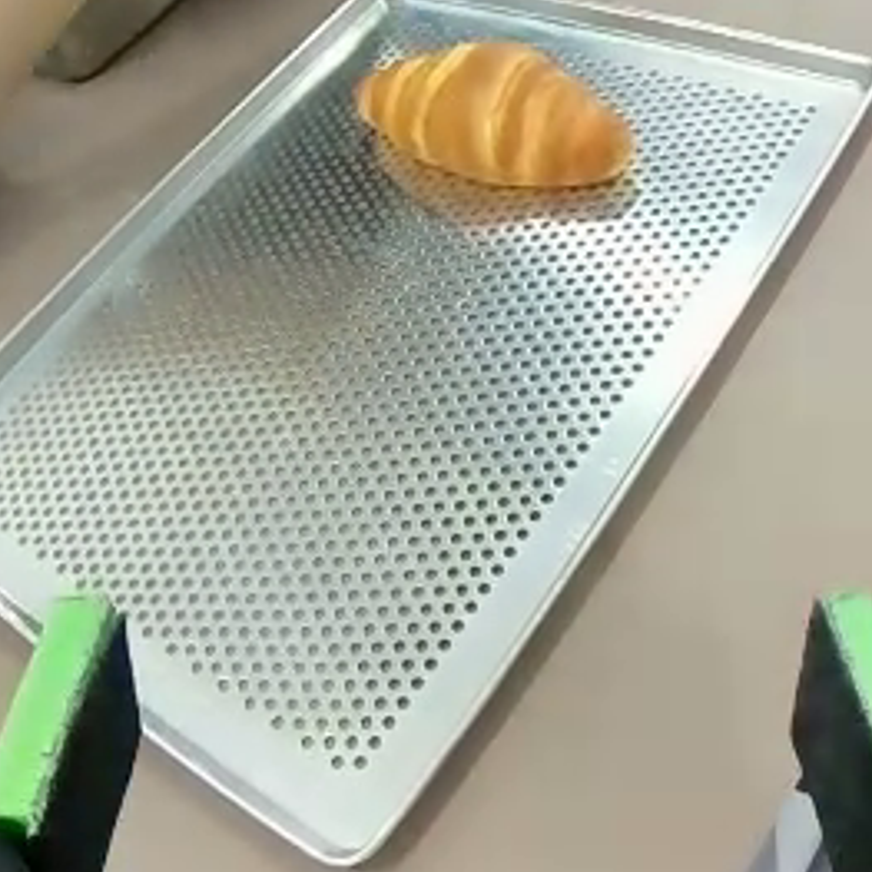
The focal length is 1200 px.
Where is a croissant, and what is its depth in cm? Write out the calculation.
Pixel: (482, 111)
Opposite edges: (494, 44), (494, 184)
Size in pixels = 184 - 44 = 140 px
Actual size ≈ 6.4 cm
Distance = focal length × actual size / size in pixels = 1200 × 6.4 / 140 = 54.9 cm
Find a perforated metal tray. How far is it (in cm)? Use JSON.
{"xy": [336, 409], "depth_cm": 48.2}
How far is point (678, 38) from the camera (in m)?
0.580
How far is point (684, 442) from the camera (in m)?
0.428
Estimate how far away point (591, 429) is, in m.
0.443
